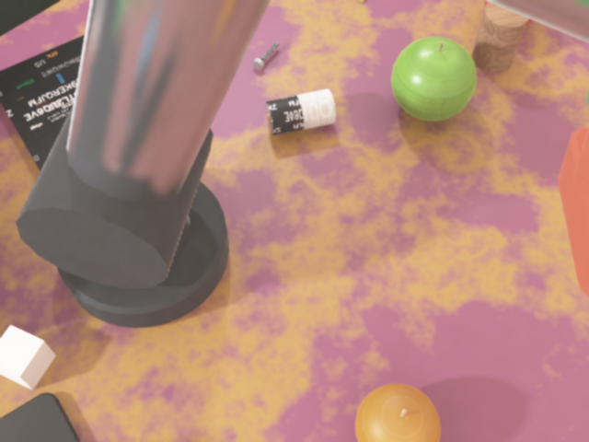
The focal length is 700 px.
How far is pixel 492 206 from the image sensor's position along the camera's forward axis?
24.94 inches

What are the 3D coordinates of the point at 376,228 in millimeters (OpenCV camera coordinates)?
(73, 7, 622)

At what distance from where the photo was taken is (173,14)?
30.6 centimetres

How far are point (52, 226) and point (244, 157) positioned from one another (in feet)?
0.771

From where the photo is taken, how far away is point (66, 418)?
528 mm

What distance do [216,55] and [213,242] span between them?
0.259 m

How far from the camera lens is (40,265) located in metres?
0.604

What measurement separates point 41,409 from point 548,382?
389mm

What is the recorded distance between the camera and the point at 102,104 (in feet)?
1.244

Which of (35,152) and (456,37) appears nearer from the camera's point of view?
(35,152)

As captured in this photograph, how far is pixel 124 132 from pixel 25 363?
0.766 ft

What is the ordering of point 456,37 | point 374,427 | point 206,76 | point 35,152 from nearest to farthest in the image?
point 206,76, point 374,427, point 35,152, point 456,37

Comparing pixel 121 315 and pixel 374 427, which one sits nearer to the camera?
pixel 374 427

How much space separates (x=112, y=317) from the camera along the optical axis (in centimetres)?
55.5

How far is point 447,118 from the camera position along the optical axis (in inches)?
26.27

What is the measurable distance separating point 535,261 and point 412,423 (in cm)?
20.6

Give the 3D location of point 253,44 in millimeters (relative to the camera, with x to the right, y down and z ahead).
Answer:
(-43, -186, 741)

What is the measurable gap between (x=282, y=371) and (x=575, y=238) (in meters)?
0.245

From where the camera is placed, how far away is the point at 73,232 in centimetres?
47.0

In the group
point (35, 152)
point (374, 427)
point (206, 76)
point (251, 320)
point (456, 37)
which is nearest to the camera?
point (206, 76)

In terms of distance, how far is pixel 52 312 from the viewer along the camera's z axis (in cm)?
58.1

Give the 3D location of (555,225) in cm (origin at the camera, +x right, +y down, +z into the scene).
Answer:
(23.1, 0.4, 62.3)

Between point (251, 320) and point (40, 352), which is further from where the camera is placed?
point (251, 320)
